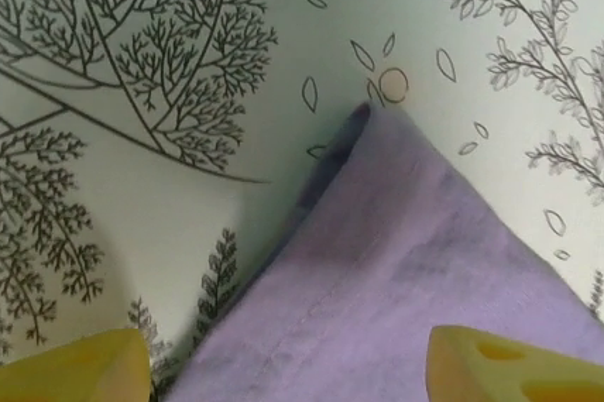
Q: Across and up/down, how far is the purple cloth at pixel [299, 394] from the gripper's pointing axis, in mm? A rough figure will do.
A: Right by 3mm and down by 25mm
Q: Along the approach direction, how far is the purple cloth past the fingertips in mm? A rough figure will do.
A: About 12mm
